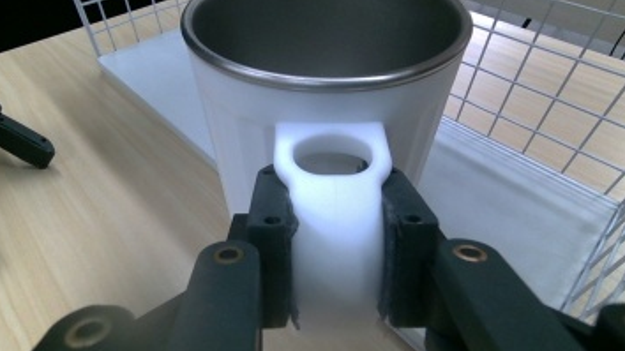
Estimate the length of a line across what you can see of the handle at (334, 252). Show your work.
Real size ≈ 4.9 cm
Opposite edges: (332, 125), (336, 329)
Size in the image = √((336 - 332)² + (329 - 125)²) = 204 px
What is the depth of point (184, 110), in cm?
29.6
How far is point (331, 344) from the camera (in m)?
0.18
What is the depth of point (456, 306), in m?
0.06
